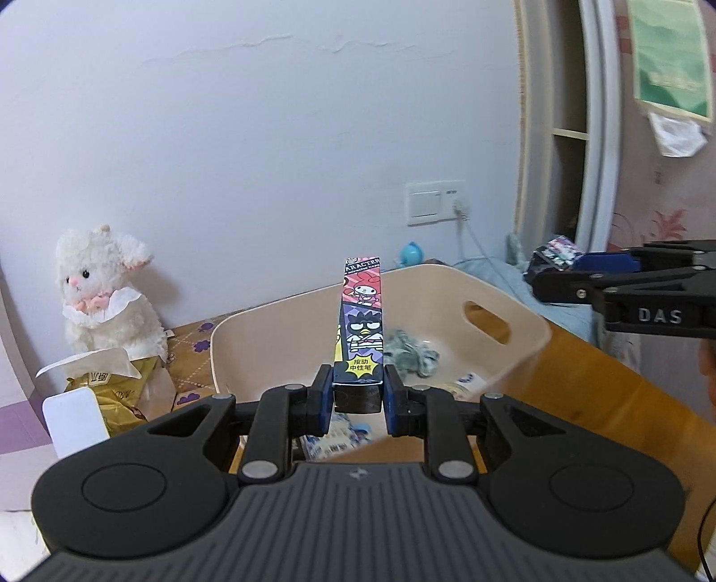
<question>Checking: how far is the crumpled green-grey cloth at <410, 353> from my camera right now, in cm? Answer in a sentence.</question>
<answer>That's 38.8 cm.</answer>
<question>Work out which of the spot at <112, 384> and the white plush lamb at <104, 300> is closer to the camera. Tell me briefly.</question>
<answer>The spot at <112, 384>, by the look of it.</answer>
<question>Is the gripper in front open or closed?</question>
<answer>Closed on an object</answer>
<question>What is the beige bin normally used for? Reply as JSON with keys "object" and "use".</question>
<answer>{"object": "beige bin", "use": "storing and carrying items"}</answer>
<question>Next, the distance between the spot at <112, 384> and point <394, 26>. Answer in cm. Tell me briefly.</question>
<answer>Just about 72.8 cm.</answer>
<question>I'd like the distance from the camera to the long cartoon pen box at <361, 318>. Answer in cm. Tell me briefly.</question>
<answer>About 16.6 cm from the camera.</answer>
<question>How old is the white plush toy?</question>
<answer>Can't tell from the photo</answer>
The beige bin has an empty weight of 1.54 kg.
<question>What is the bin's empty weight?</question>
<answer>1.54 kg</answer>
